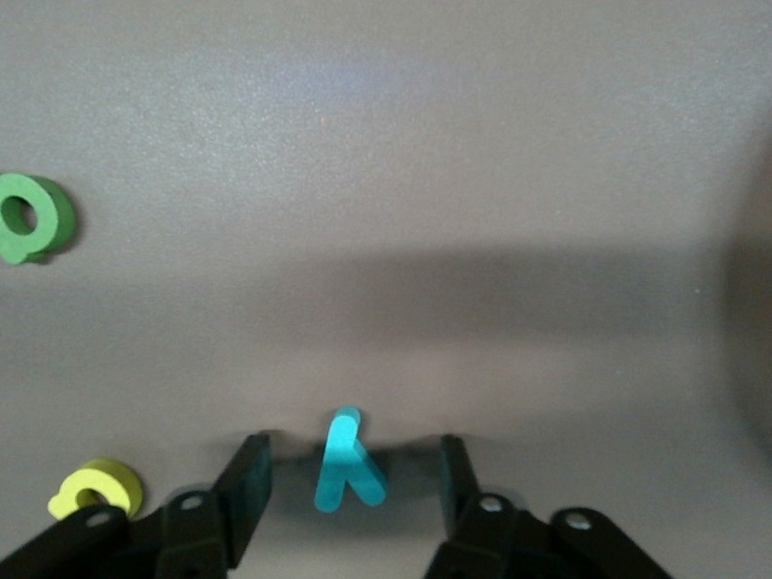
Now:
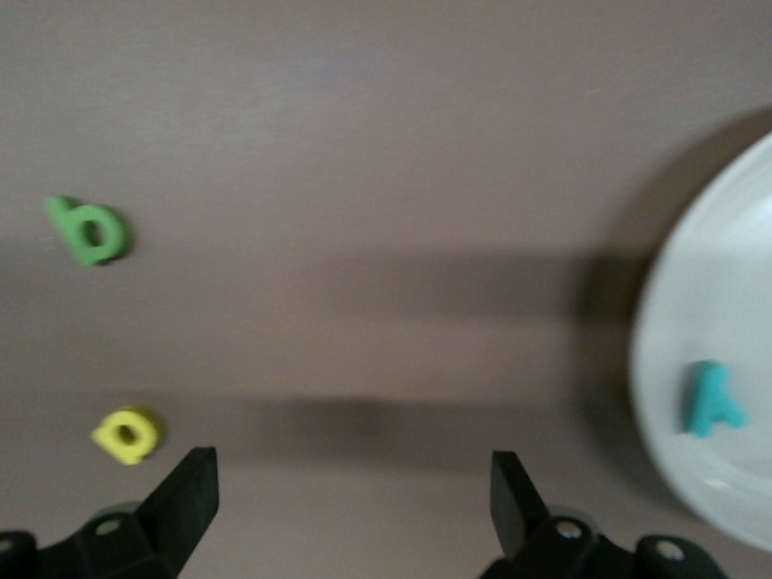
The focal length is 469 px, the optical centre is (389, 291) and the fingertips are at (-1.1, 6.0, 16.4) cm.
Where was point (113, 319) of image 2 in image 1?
[61, 339]
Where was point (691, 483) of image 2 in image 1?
out of view
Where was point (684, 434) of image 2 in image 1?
out of view
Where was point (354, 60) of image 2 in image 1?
out of view
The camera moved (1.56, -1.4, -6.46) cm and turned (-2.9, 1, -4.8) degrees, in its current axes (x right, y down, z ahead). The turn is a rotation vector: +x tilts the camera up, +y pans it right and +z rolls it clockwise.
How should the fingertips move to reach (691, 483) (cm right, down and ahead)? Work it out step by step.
In image 1: out of view, so can't triangulate
Depth: about 20.1 cm
Right of the camera: about 13.2 cm
Down from the camera: about 8.3 cm
From the fingertips = (right, down, depth) - fingertips = (13.2, 8.3, 20.1) - (-1.1, 6.0, 16.4) = (14.3, 2.3, 3.7) cm
Would the fingertips close on that exact spot? no
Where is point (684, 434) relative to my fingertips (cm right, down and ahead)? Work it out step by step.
In image 1: out of view, so can't triangulate
Depth: about 20.7 cm
Right of the camera: about 13.2 cm
Down from the camera: about 6.4 cm
From the fingertips = (right, down, depth) - fingertips = (13.2, 6.4, 20.7) - (-1.1, 6.0, 16.4) = (14.3, 0.4, 4.3) cm
Would the fingertips close on that exact spot? no
